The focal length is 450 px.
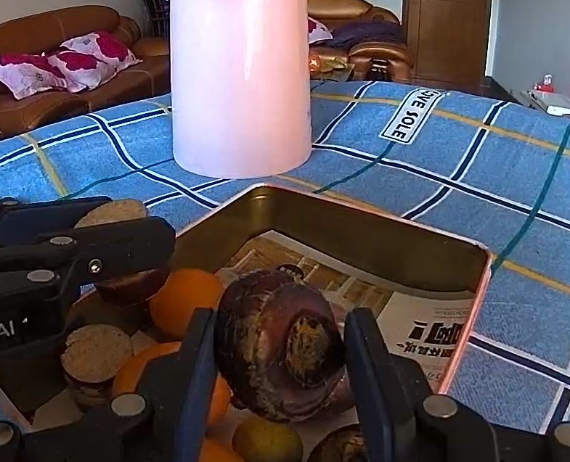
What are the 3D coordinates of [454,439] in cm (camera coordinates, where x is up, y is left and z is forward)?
(-3.7, -3.0, 6.8)

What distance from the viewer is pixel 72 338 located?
0.18m

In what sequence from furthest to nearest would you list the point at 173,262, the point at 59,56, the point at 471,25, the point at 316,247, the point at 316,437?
1. the point at 471,25
2. the point at 59,56
3. the point at 316,247
4. the point at 173,262
5. the point at 316,437

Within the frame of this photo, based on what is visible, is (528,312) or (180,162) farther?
(180,162)

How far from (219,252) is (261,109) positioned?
0.518 ft

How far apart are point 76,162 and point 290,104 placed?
21.0 centimetres

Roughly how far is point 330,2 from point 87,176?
142.30 inches

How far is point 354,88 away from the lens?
490mm

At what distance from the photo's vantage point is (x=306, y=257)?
0.915ft

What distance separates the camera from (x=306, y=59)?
391mm

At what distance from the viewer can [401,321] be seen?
0.23 metres

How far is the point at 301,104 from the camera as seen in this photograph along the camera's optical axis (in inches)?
15.65

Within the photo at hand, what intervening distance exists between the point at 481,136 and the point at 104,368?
36.6 cm

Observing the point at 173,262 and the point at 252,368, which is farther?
the point at 173,262

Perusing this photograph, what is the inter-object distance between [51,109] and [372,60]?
2.25 metres

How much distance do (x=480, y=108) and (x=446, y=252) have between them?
0.24m

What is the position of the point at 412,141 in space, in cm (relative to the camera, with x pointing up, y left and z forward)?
(8.5, -12.2, 41.1)

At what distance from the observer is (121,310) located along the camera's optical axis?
0.21 meters

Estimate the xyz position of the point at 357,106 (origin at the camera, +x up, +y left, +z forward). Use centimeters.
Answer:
(13.6, -8.0, 47.0)

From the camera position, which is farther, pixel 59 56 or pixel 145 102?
pixel 59 56

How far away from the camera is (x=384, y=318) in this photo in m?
0.23

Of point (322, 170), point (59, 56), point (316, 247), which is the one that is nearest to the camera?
point (316, 247)

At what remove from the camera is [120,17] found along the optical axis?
10.344ft
